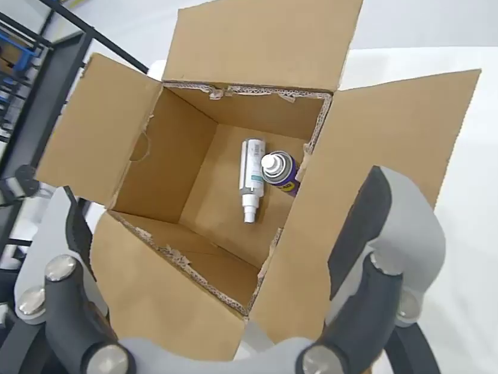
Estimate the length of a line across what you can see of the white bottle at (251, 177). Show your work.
True span ≈ 13.5 cm
Edge pixels: (251, 223), (252, 138)
Apparent span = √((252 - 251)² + (223 - 138)²) = 85 px
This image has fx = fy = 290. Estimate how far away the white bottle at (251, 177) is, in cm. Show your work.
Distance = focal length · true span / apparent span = 290 · 13.5 / 85 = 46.1 cm
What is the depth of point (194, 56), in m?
0.432
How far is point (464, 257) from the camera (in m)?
0.298
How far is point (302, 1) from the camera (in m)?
0.322
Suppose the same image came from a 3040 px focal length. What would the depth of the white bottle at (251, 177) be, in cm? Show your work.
Distance = focal length · true span / apparent span = 3040 · 13.5 / 85 = 482.8 cm
